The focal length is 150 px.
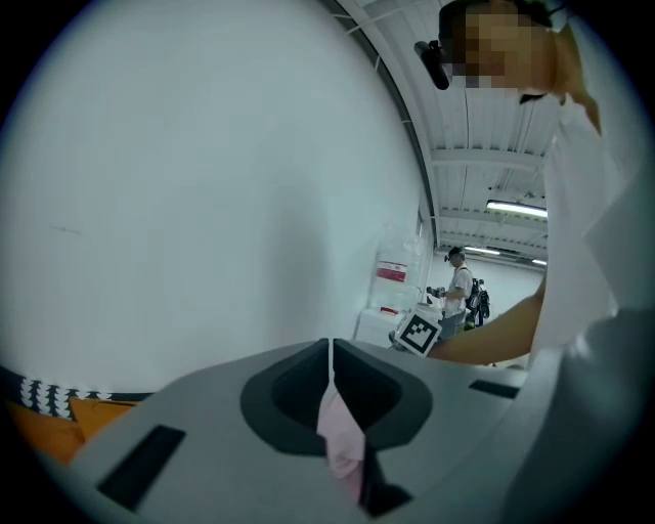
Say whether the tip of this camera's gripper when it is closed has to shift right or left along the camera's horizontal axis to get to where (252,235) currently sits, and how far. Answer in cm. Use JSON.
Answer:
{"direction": "left", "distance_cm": 20.7}

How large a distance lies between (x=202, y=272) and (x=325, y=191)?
1.578 feet

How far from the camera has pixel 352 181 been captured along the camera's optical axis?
0.679 metres

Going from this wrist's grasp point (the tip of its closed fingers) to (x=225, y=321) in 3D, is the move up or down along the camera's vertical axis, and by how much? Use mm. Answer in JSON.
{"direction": "down", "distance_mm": 106}

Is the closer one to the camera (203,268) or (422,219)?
(203,268)

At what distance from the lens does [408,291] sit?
0.842 m

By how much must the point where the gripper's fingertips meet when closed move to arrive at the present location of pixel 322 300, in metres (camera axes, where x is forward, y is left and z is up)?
(0.526, 0.029, -0.110)

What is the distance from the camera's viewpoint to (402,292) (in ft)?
2.765

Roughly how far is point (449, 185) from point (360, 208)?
2.632m

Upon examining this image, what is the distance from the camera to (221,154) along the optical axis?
279 mm

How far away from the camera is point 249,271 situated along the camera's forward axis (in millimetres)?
387

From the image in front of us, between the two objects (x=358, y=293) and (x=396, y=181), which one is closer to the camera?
(x=358, y=293)

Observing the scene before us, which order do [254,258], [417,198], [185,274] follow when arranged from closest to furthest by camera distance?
1. [185,274]
2. [254,258]
3. [417,198]

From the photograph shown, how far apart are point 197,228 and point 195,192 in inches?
3.12

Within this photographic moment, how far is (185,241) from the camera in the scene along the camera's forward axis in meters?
0.262

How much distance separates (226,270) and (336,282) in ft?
1.490

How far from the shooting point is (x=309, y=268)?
0.552 meters

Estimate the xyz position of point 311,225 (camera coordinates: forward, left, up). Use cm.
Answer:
(53.0, 5.7, 12.6)

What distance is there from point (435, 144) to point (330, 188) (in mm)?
2081

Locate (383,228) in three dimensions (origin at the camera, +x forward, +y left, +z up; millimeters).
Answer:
(1015, -380, 226)

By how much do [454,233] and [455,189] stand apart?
8.190ft

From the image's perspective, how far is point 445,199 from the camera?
2.568m

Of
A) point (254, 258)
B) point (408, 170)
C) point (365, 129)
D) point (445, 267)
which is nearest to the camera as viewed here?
point (254, 258)

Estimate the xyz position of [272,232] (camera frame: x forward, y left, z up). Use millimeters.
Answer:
(424, 157, 82)

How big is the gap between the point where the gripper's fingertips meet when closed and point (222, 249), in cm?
34.8

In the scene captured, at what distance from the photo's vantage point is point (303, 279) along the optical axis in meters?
0.538

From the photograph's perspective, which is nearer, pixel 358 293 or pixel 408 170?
pixel 358 293
